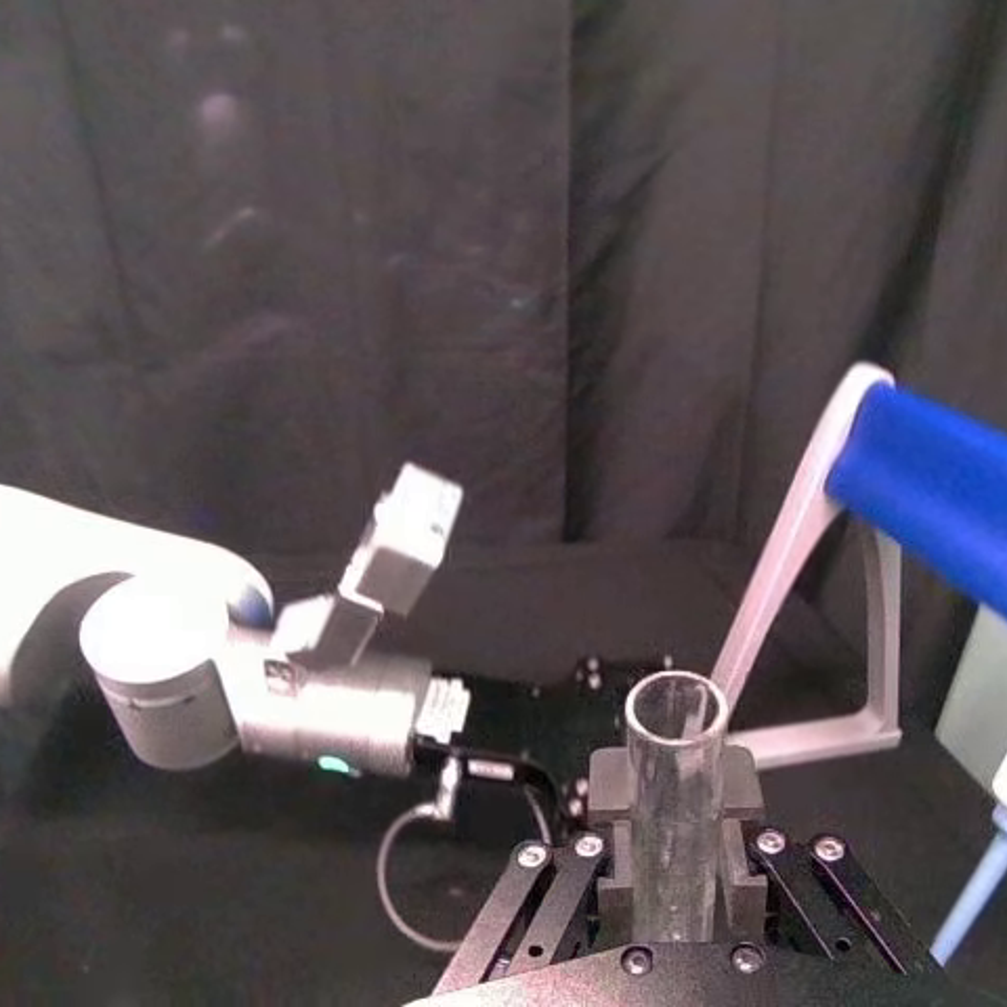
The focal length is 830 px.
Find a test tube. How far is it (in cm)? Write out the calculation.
Location: (674, 708)
Opposite edges: (632, 805), (720, 805)
Apparent size = 720 - 632 = 88 px
Actual size: about 1.5 cm
Depth = focal length * actual size / apparent size = 830 * 1.5 / 88 = 14.1 cm
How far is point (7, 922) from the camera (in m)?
0.409
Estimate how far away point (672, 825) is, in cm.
13.5
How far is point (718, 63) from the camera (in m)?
0.705
